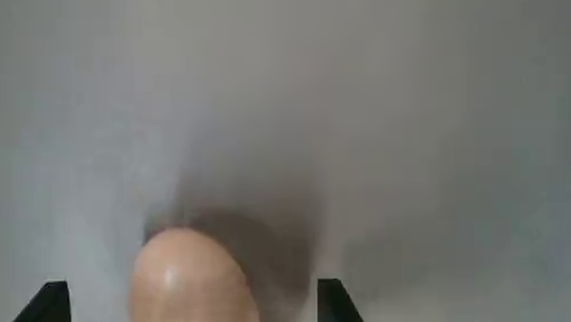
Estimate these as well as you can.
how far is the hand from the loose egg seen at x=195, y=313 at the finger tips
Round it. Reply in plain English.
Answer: The loose egg seen at x=195, y=313 is located 2cm from the end effector's fingertips.
